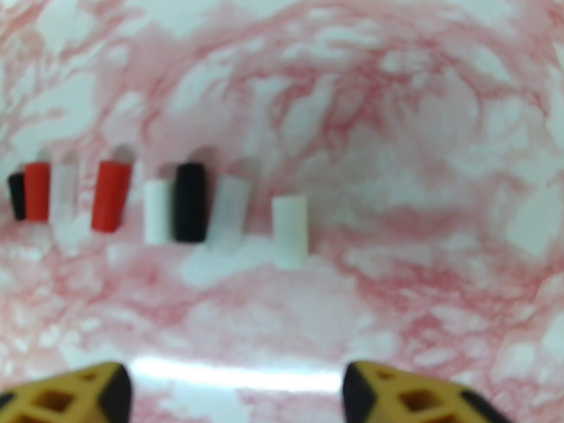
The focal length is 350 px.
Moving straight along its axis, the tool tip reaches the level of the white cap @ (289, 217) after 83 mm.
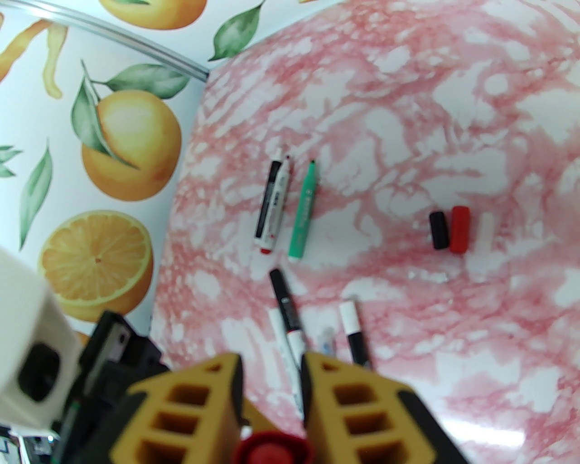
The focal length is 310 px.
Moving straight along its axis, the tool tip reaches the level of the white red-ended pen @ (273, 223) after 275 mm.
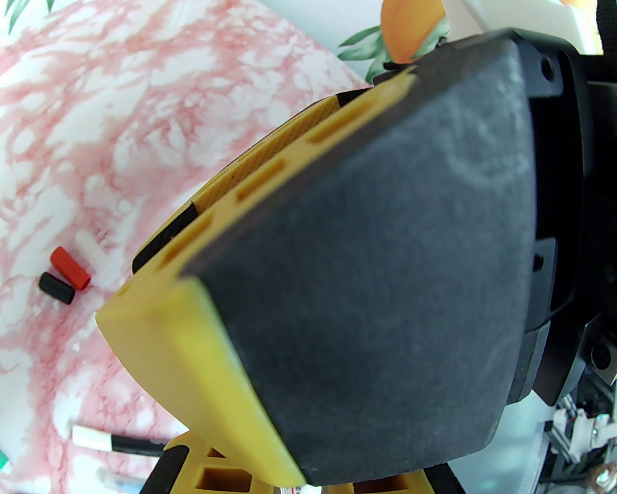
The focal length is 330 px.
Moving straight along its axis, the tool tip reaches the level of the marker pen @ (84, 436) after 27 mm.
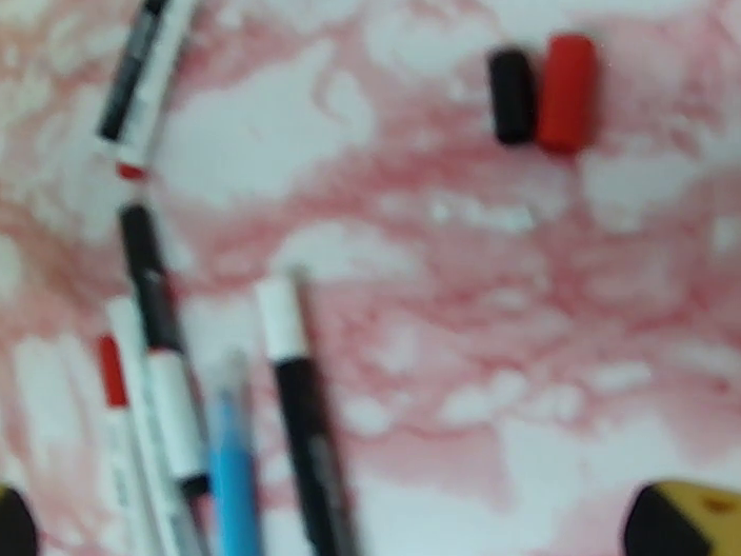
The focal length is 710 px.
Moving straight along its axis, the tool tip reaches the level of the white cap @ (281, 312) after 153 mm.
